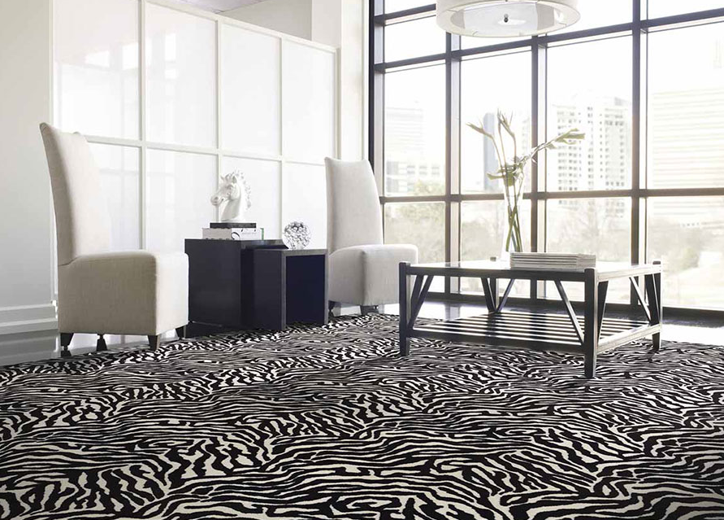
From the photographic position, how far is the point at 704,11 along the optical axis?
5105 millimetres

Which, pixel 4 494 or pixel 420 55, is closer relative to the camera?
pixel 4 494

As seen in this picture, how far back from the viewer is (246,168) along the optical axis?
566 cm

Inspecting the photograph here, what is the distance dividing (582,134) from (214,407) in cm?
225

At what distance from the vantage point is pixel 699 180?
5.12 meters

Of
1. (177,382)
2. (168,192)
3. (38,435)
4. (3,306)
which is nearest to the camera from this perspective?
(38,435)

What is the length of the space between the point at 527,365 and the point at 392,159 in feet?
13.1

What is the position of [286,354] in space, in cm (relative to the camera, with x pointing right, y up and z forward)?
(-36, -45, 342)

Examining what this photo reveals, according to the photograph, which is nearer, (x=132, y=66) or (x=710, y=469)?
(x=710, y=469)

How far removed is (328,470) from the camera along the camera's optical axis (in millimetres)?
1736

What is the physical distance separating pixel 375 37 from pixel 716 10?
3.02 m

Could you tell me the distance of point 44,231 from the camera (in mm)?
4433

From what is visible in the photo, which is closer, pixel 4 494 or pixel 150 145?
pixel 4 494

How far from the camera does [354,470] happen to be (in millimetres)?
1734

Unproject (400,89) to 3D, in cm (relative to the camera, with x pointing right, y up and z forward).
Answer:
(37, 163, 682)

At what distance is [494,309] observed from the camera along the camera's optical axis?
4.32 metres

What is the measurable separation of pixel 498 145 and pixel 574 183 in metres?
0.80

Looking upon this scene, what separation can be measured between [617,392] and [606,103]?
361 cm

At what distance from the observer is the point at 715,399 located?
2.48 meters

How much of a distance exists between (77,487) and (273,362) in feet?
5.27

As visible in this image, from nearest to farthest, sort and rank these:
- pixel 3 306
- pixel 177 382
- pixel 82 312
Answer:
pixel 177 382, pixel 82 312, pixel 3 306

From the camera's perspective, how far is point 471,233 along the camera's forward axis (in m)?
6.28

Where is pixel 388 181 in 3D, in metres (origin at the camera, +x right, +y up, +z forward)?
(0.25, 0.76, 6.83)
